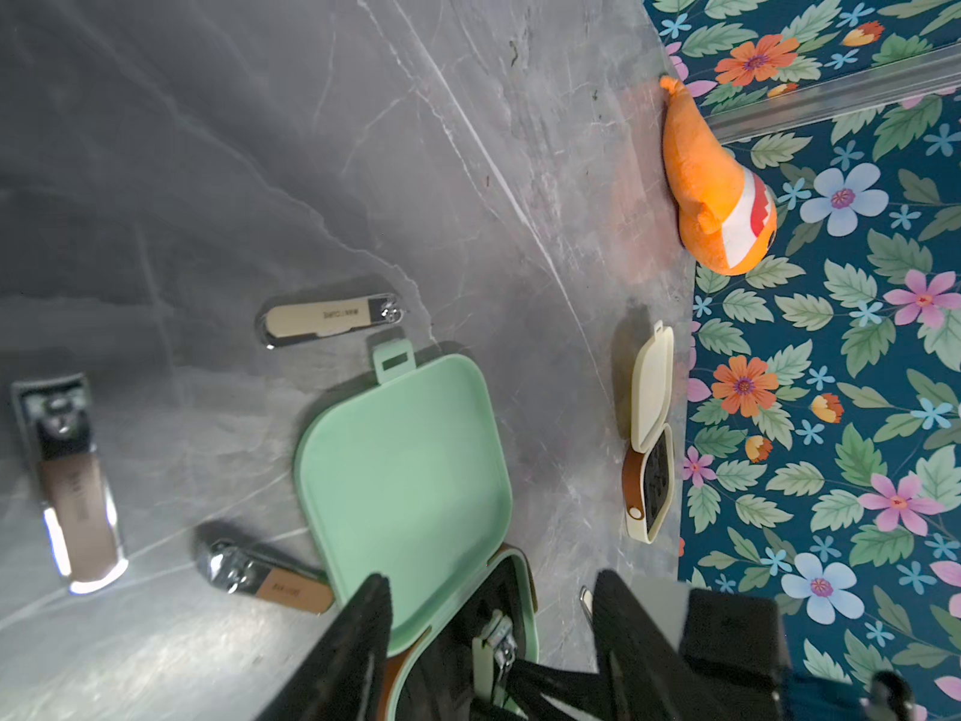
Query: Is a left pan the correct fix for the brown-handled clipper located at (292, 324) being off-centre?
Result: yes
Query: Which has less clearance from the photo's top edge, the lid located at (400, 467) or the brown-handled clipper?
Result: the brown-handled clipper
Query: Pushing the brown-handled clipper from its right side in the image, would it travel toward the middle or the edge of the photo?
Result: the edge
